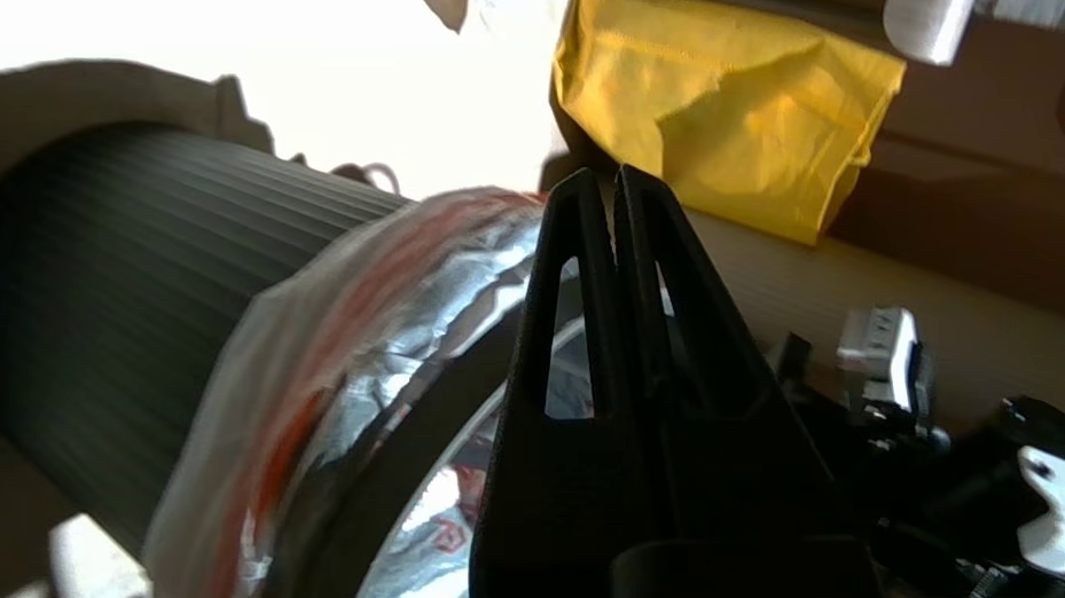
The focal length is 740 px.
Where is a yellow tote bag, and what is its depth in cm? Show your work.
Pixel: (726, 103)
Endpoints: (555, 51), (869, 156)
Apparent span = √((869 - 555)² + (156 - 51)²) = 331 px
Physical span ≈ 34.5 cm
Distance = focal length · physical span / apparent span = 740 · 34.5 / 331 = 77.1 cm
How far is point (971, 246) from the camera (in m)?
0.953
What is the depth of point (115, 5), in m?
0.393
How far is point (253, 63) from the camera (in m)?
0.487
